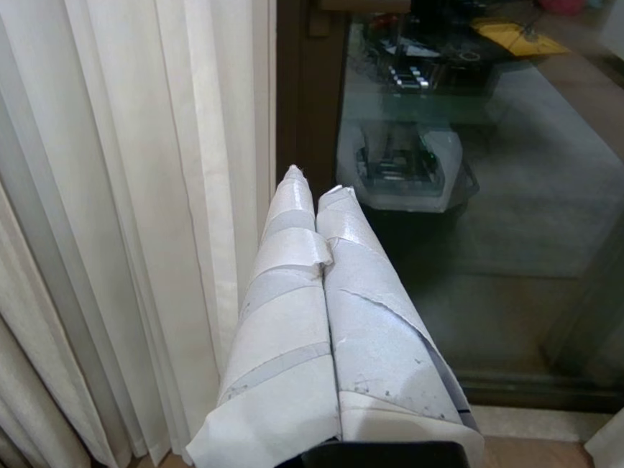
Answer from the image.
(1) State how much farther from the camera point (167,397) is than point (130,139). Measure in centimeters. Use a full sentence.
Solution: Taking point (130,139) as the reference, point (167,397) is farther away by 43.7 cm.
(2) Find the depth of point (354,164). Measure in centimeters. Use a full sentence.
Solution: The camera is separated from point (354,164) by 86.6 cm.
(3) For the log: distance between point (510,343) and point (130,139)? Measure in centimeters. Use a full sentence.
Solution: The distance separating point (510,343) and point (130,139) is roughly 107.1 cm.
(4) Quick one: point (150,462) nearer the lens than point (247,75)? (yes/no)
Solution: No
